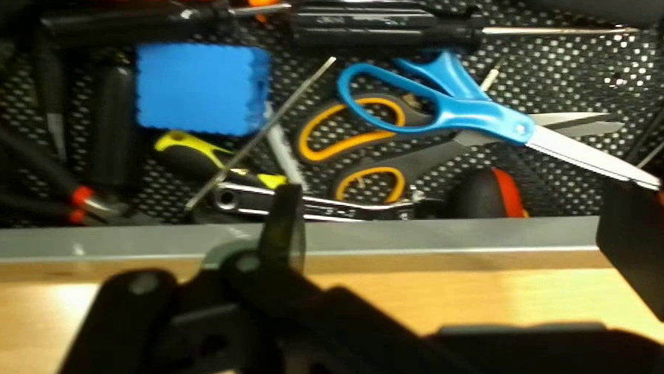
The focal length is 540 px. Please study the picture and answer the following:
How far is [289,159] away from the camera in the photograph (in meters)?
0.335

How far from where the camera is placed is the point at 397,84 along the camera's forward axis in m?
0.319

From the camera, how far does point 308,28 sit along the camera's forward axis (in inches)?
11.53

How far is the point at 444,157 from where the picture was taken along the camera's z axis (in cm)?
33.5

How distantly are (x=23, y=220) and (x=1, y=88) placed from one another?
0.259 ft

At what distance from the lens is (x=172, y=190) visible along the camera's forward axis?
341mm

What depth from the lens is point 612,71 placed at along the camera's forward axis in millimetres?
319

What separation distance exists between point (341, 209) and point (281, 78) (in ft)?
0.288

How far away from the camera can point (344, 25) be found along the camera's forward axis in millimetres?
292

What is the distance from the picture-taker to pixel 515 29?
1.024 feet

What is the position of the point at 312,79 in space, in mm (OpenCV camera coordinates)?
(-11, -63, 320)

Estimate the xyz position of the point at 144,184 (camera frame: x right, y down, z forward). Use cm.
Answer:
(-11.4, -0.2, 34.1)

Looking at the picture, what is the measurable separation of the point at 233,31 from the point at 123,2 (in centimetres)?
5.8

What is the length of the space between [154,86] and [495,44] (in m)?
0.197

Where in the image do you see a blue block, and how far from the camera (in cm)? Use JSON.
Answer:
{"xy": [203, 90], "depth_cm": 29.9}
